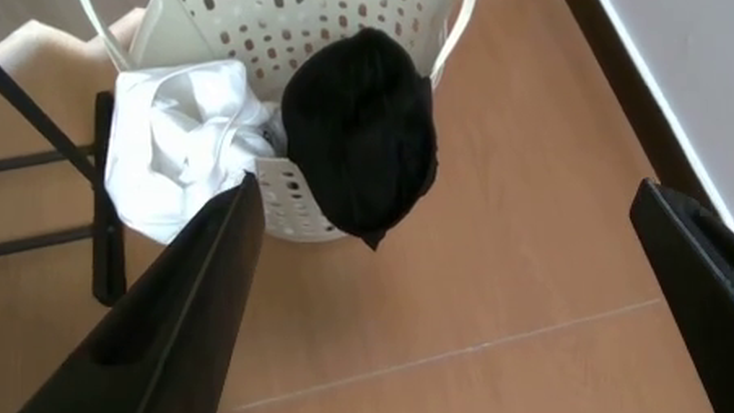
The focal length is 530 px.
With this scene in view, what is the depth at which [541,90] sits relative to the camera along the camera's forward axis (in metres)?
1.044

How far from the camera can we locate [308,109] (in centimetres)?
59.4

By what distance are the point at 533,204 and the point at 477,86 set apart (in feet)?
0.899

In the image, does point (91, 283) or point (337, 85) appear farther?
point (91, 283)

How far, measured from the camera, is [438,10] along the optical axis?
0.712 metres

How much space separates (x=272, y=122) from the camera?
0.643 m

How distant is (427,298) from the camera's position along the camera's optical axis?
850mm

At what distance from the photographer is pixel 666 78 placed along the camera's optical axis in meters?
0.882

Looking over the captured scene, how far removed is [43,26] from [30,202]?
38.6 cm

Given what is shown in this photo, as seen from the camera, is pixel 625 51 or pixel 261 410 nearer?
pixel 261 410

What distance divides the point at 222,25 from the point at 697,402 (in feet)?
3.060

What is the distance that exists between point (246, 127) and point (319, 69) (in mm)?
106

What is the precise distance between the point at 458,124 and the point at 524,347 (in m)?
0.433

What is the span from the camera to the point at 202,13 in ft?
2.645

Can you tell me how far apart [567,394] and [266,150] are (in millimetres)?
569

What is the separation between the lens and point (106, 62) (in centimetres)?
108.7

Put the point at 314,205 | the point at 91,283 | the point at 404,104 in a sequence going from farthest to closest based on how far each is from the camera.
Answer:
1. the point at 91,283
2. the point at 314,205
3. the point at 404,104

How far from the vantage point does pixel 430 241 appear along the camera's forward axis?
2.938 feet

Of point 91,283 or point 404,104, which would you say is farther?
point 91,283

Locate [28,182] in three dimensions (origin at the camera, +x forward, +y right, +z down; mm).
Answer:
(966, -586, -40)

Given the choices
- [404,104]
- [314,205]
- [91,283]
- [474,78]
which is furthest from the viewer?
[474,78]

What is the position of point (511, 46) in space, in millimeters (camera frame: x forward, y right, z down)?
(1098, 304, -335)

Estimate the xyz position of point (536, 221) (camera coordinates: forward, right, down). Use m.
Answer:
(0.908, 0.297, 0.028)
